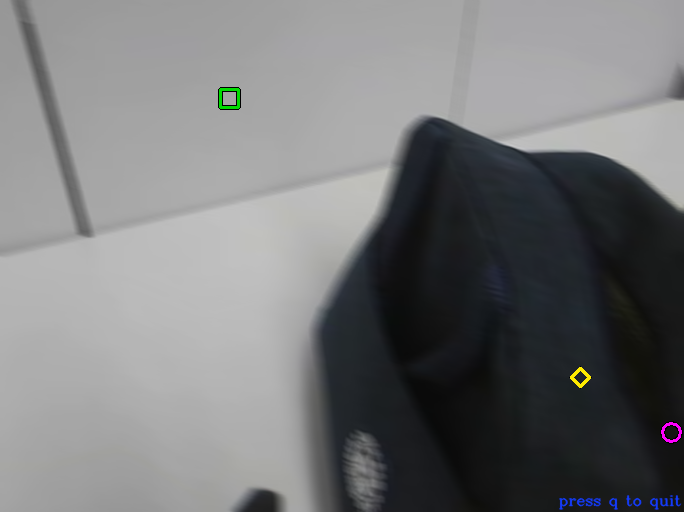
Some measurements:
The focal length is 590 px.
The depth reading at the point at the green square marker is twenty inches.
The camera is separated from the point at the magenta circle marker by ten inches.
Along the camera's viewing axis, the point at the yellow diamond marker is nine inches out.
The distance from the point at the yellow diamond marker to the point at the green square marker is fifteen inches.
